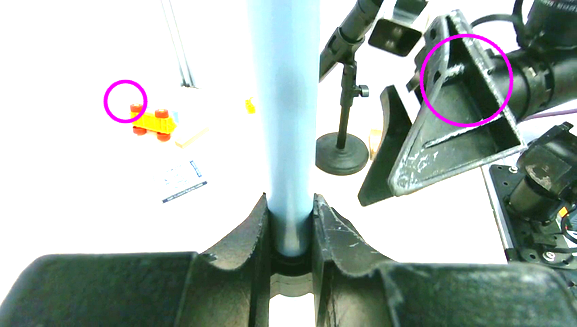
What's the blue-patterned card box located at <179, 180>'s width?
90 millimetres.
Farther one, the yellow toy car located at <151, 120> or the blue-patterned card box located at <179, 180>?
The yellow toy car.
